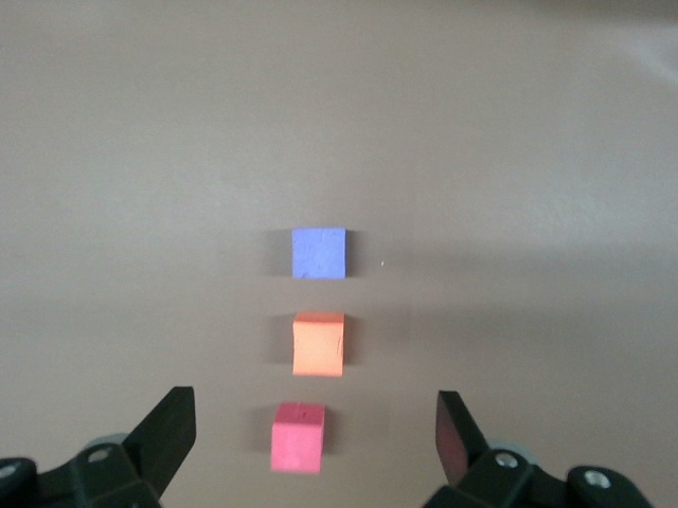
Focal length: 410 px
How much jaw opening does the pink block at (300, 422) require?
Answer:
around 2.4 inches
Say the depth of the orange block at (319, 330).
Answer:
around 19.2 inches
The purple block at (319, 248) — how wide is it in reality?
Answer:
around 2.4 inches
What would you say the width of the orange block at (319, 330) is?
Answer:
around 2.2 inches
Determine the distance from the purple block at (319, 248) to the pink block at (300, 422).
Answer:
around 8.5 inches
